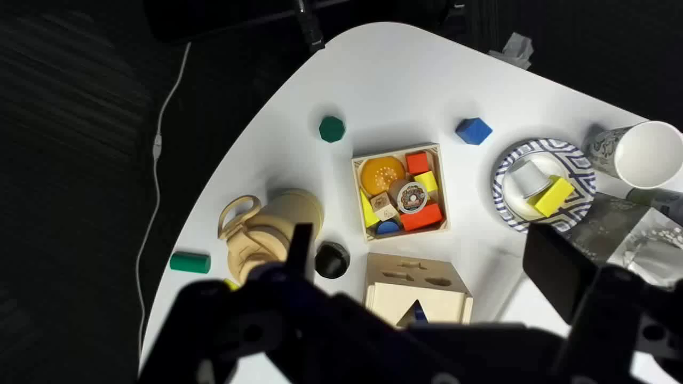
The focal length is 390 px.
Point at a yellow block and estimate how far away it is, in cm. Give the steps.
Position in the image: (552, 198)
Opposite edges: (539, 212), (566, 180)
Apparent size = √((566 − 539)² + (212 − 180)²) = 42 px
Physical size ≈ 6.2 cm
Distance from the camera = focal length × physical size ÷ apparent size = 390 × 6.2 ÷ 42 = 57.6 cm
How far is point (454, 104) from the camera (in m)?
0.587
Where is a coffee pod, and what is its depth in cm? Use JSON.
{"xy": [412, 198], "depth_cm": 56.2}
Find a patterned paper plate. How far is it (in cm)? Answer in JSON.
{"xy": [582, 176], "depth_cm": 57.9}
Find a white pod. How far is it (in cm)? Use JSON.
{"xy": [530, 180], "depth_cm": 58.5}
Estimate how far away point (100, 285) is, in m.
1.479
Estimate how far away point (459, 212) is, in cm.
61.2
